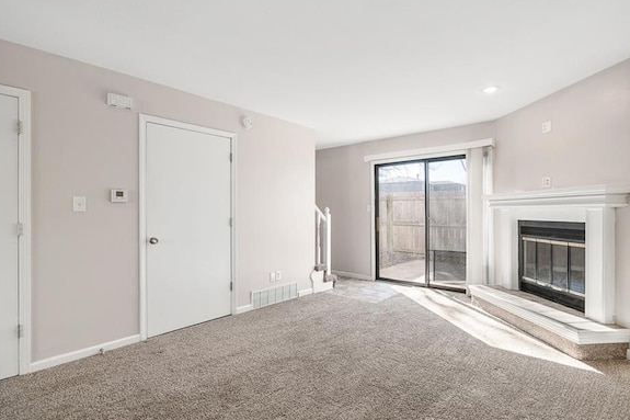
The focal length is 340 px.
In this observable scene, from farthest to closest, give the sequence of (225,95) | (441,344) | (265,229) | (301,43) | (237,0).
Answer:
(265,229), (225,95), (441,344), (301,43), (237,0)

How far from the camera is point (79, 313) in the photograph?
2837 mm

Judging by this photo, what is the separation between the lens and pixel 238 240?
160 inches

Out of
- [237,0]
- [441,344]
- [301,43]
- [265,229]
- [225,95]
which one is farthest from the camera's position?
[265,229]

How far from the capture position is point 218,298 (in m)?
3.86

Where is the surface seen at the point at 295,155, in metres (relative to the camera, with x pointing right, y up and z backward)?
(-0.27, 0.77, -4.81)

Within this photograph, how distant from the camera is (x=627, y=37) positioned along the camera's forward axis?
7.77 ft

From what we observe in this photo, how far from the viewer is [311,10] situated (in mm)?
2069

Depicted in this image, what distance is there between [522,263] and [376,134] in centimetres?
274

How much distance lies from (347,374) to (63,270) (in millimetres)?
2342

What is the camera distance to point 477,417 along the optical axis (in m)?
1.97

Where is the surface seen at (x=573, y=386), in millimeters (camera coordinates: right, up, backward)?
(1739, -1184, -2286)

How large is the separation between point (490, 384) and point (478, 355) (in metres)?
0.47

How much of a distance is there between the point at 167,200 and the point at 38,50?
1494 millimetres

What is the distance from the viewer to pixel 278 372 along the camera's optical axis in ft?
8.43

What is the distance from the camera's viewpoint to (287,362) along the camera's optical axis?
8.96ft

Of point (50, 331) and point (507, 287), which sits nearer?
point (50, 331)

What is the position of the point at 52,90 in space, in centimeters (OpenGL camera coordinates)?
(-203, 92, -269)

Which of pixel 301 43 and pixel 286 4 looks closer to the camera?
pixel 286 4

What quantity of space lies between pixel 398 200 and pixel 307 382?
3.88m

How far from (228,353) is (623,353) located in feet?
10.4

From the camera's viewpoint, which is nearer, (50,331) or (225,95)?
(50,331)

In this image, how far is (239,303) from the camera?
4059 mm
